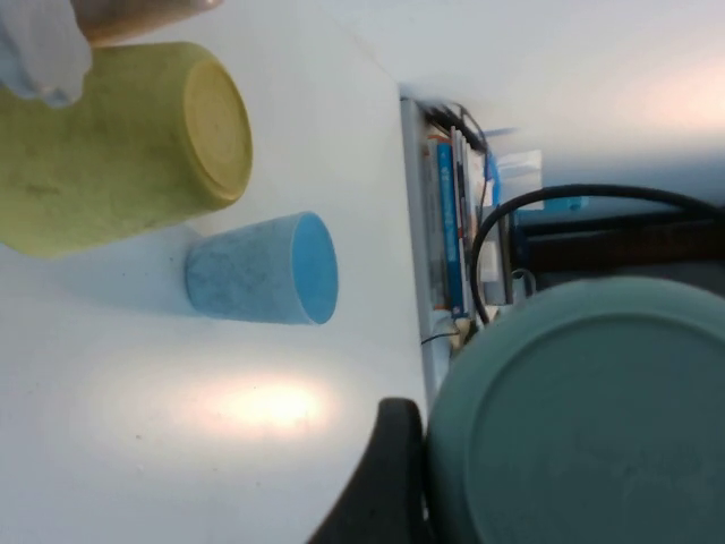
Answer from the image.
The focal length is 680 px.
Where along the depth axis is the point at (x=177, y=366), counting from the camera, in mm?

The camera is 453 mm from the point at (x=177, y=366).

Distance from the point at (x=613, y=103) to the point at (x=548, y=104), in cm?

Looks like 11.3 cm.

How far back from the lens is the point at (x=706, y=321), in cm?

Its depth is about 9.9 cm.

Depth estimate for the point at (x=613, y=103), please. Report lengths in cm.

Somewhere near 117.2 cm.

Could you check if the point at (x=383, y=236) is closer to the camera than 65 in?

yep

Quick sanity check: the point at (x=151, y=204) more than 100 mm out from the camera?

yep

